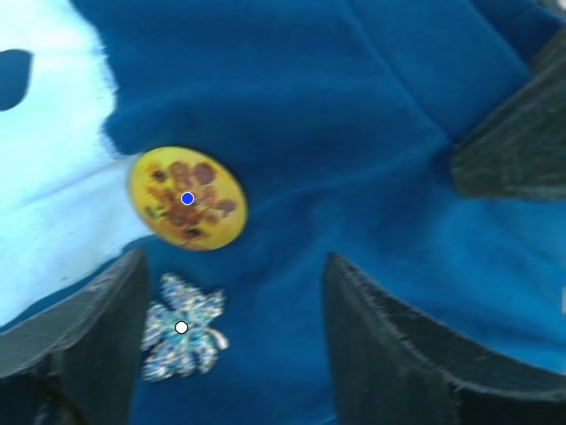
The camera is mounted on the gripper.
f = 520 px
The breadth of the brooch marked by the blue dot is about 45 mm.
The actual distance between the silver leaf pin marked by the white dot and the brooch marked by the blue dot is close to 50 mm.
